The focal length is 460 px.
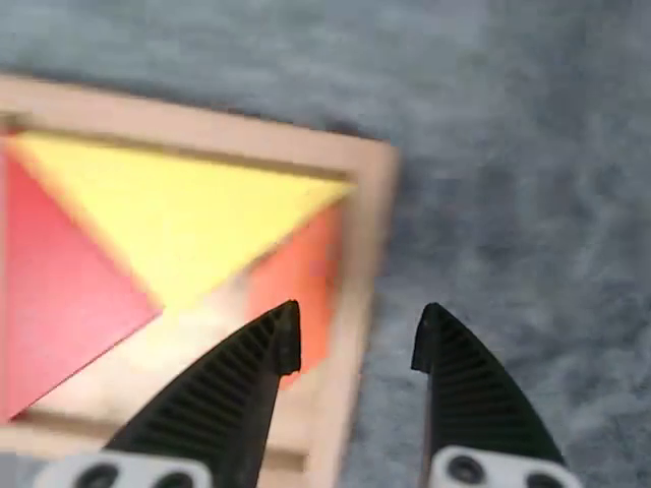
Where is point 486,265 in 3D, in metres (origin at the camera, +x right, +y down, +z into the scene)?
(0.049, 0.007, 0.149)

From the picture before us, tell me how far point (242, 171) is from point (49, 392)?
10.0 cm

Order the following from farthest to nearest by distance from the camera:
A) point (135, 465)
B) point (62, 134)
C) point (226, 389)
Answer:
1. point (62, 134)
2. point (226, 389)
3. point (135, 465)

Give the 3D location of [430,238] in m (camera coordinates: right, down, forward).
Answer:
(0.030, -0.002, 0.147)

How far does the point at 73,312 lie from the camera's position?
0.469 ft

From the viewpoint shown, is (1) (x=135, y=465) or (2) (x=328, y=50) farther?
(2) (x=328, y=50)

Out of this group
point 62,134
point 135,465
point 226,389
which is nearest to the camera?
point 135,465

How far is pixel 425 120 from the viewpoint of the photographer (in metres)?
0.14

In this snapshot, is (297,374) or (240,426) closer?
(240,426)

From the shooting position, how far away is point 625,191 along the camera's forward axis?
14.3 cm

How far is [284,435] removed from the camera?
0.16 metres

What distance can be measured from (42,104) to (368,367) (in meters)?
0.13

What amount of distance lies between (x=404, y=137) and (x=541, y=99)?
0.04m

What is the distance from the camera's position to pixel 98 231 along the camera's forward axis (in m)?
0.14

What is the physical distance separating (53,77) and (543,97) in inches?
5.77

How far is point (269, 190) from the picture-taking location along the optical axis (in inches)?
5.30

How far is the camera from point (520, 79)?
0.14 meters

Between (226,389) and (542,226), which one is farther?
(542,226)

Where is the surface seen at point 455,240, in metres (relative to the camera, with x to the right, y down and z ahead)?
(0.038, -0.001, 0.147)

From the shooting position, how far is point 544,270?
0.15 m

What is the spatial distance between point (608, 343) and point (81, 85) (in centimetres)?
18.6

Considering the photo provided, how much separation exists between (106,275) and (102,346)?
24 mm

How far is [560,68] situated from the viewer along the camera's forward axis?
13.6 cm
